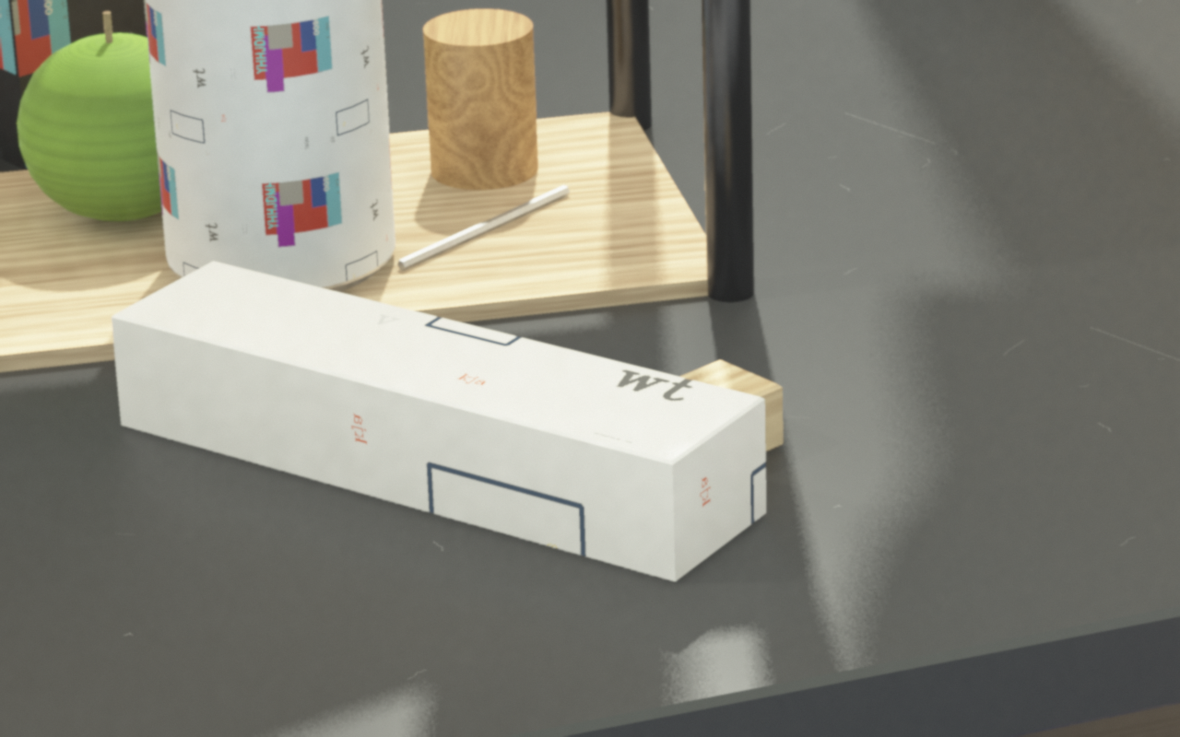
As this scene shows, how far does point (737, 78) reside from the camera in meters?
1.137

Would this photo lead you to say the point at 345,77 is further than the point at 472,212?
No

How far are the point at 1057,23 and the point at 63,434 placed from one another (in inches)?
18.71

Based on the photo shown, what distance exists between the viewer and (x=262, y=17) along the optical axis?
3.679ft

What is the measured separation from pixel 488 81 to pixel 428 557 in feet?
0.856

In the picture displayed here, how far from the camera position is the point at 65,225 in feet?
4.033

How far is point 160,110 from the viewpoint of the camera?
1155mm

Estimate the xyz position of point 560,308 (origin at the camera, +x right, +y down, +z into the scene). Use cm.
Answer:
(-0.9, -1.9, 116.5)

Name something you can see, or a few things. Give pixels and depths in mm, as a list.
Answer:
- box (445,417): 1022 mm

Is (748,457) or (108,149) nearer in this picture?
(748,457)

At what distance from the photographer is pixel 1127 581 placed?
0.990 meters

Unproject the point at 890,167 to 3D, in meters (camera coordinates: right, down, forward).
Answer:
(0.103, -0.069, 1.269)

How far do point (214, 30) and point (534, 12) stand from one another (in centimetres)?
31.9

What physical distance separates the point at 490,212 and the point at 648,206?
2.07 inches

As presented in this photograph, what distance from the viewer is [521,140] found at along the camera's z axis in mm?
1245

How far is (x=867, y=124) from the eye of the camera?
1.307 meters

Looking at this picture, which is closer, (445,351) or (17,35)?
(445,351)

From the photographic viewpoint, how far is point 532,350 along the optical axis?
105.0 centimetres
